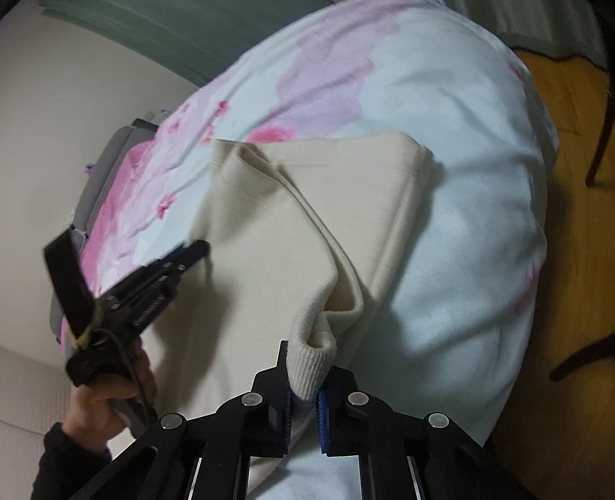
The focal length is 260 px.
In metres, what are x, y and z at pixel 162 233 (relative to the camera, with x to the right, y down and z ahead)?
(-0.232, -0.031, 0.379)

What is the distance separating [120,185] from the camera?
3.955 ft

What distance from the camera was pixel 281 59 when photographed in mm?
305

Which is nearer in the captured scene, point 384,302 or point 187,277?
point 384,302

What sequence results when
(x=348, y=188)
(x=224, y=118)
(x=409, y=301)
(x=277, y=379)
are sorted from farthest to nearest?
1. (x=224, y=118)
2. (x=348, y=188)
3. (x=409, y=301)
4. (x=277, y=379)

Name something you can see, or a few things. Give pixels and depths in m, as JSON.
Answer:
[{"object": "bed", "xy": [470, 110], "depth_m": 0.162}, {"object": "grey headboard", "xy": [106, 162], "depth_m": 1.510}, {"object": "ribbed cuff", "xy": [312, 368], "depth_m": 0.085}]

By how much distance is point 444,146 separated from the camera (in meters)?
0.161

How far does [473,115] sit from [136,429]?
1.350ft

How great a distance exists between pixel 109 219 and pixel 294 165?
141.4 centimetres

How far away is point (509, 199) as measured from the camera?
5.56 inches

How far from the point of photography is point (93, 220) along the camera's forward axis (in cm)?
146.5

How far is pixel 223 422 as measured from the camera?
2.41 inches

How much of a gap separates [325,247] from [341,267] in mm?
16

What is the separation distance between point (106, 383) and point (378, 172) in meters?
0.254

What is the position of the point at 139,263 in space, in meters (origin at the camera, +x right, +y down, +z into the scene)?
(-0.314, 0.018, 0.423)

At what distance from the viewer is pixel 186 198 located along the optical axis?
0.357 m

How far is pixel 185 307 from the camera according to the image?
23.2 cm

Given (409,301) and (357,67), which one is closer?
(409,301)
